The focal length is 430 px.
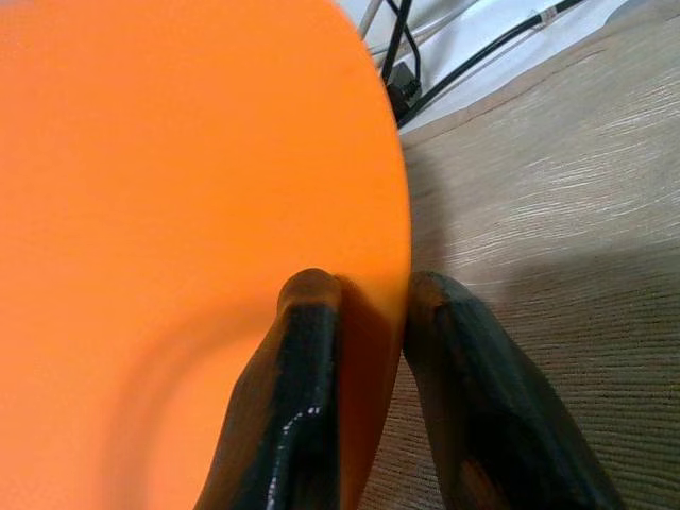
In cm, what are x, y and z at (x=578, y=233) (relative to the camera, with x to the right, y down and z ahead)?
(6.9, -0.5, 12.3)

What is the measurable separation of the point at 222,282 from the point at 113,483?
61 mm

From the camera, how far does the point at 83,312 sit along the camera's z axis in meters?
0.123

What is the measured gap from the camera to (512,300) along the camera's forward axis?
0.397 ft

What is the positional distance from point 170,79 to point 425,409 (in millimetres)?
112

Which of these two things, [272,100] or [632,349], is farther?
[272,100]

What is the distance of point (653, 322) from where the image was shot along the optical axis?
9.0cm

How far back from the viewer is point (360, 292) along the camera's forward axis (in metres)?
0.098

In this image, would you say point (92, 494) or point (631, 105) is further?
point (631, 105)

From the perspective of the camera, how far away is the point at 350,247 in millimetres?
105

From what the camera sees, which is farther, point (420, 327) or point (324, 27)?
point (324, 27)

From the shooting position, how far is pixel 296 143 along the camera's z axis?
0.114 metres

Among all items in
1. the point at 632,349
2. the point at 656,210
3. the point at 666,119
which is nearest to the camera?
the point at 632,349

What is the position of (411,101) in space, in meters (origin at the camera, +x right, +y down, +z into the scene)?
(0.057, -0.119, 0.339)

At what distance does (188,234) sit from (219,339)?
0.031 m

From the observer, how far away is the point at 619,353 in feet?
0.296

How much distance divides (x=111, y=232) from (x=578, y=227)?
0.138 meters

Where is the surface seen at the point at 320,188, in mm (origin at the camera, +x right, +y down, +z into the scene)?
(-5, -16, 111)

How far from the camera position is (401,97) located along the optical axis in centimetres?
33.4

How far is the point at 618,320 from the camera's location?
0.314ft

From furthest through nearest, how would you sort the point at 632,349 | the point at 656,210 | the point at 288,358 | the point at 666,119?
the point at 666,119, the point at 656,210, the point at 632,349, the point at 288,358

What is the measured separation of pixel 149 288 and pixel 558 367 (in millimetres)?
109

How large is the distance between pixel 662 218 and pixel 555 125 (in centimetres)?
7.8
